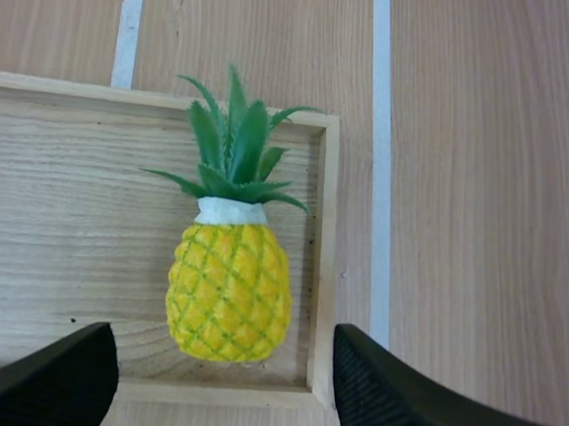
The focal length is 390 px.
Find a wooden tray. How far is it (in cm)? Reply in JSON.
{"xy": [61, 236], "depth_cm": 20.9}
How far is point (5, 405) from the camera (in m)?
0.069
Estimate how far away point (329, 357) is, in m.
0.202
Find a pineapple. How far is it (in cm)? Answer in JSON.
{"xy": [229, 294], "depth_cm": 15.9}
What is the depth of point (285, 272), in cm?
17.5
